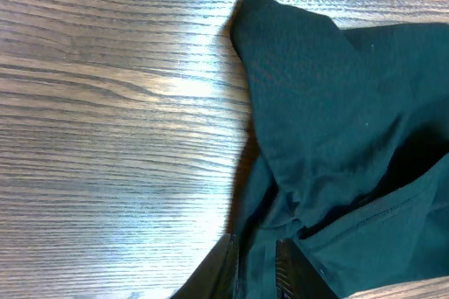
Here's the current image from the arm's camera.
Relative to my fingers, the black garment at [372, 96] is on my right.
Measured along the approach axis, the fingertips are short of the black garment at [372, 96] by 11 centimeters.
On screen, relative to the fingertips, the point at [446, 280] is lower.
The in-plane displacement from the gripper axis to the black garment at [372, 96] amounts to 8 centimeters right and 2 centimeters up.
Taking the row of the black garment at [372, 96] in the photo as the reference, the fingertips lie below it.
